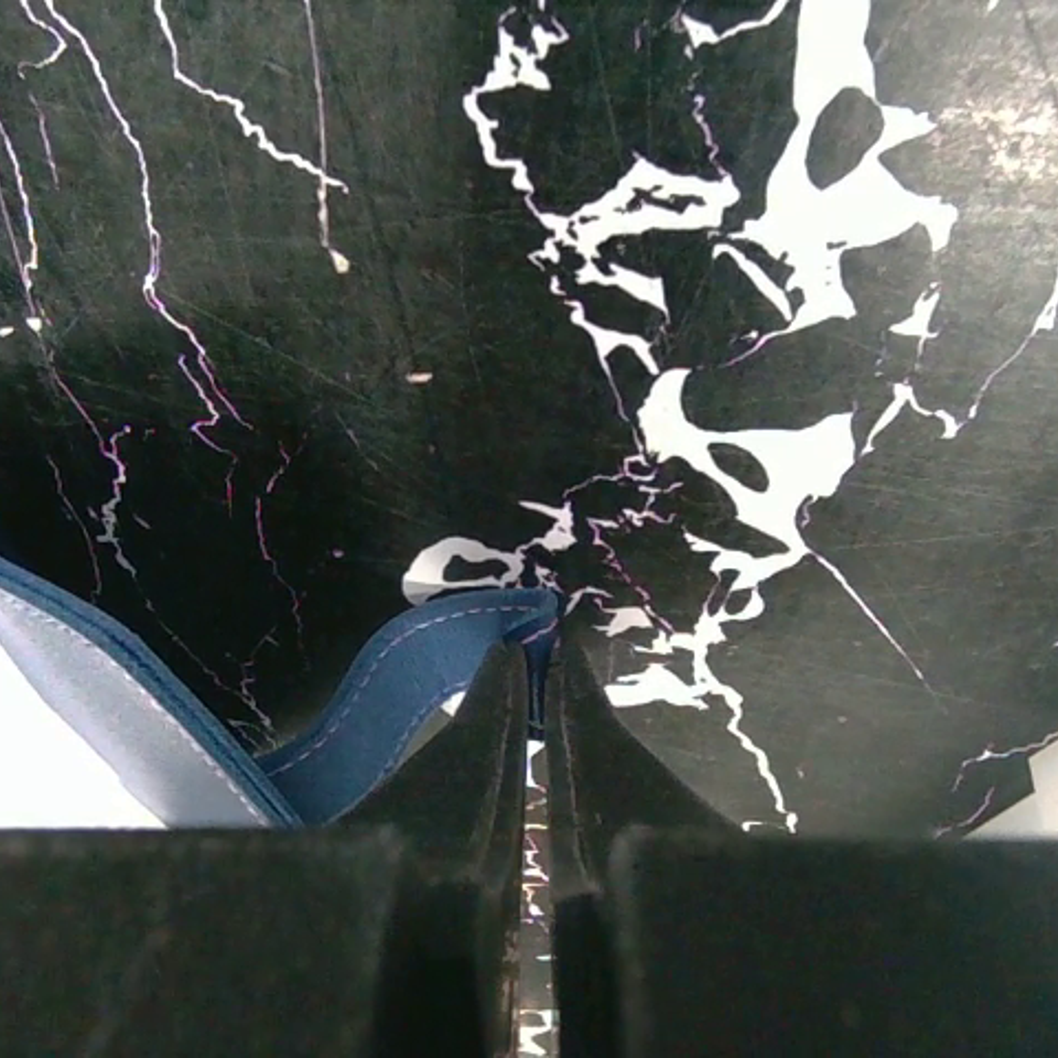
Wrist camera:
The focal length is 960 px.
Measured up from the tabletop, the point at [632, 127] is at 0.00m.
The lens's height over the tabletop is 0.10m.
